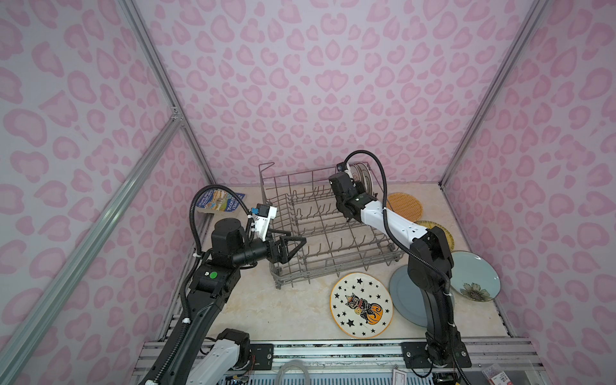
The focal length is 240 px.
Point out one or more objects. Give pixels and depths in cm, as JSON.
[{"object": "cat and stars plate", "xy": [361, 307], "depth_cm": 83.7}, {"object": "grey metal frame post", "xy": [177, 111], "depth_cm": 92.0}]
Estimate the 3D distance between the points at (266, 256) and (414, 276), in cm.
36.7
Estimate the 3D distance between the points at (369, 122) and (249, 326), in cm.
90.5
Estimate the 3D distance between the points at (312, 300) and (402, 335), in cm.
32.0
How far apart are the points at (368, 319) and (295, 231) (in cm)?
42.6
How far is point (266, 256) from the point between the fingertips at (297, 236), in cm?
10.6
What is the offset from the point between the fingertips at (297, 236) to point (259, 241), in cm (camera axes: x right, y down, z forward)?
-9.0, 0.2, -7.0
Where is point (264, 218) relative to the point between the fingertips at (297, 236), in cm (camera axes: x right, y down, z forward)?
-7.9, -5.3, -6.4
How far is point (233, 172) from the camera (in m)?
1.209
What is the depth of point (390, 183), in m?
1.242
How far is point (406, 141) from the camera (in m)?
1.076
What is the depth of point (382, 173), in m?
0.701
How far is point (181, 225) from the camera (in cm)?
99.8
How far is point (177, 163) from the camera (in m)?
0.971
